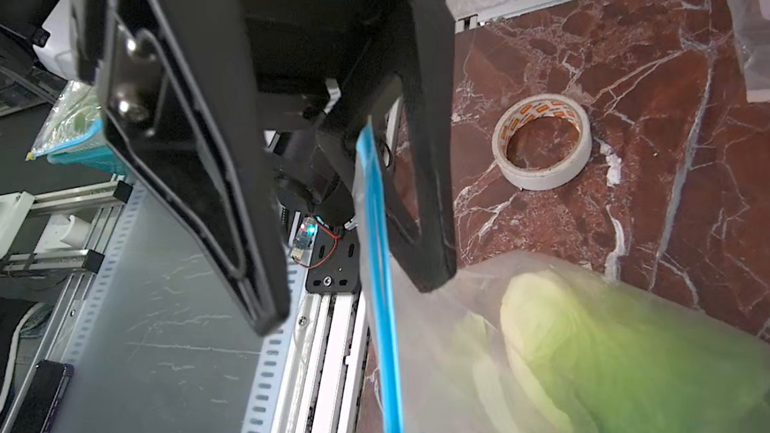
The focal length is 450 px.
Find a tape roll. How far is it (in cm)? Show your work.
Location: (535, 107)
Opposite edges: (532, 96), (550, 188)
Span in pixels = sqrt((550 - 532)^2 + (188 - 96)^2) = 94 px
True span ≈ 9.7 cm
Distance from the camera = focal length * true span / span in pixels = 450 * 9.7 / 94 = 46.4 cm
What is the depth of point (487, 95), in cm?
53.0
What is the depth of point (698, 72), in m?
0.43
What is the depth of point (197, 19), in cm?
9.5
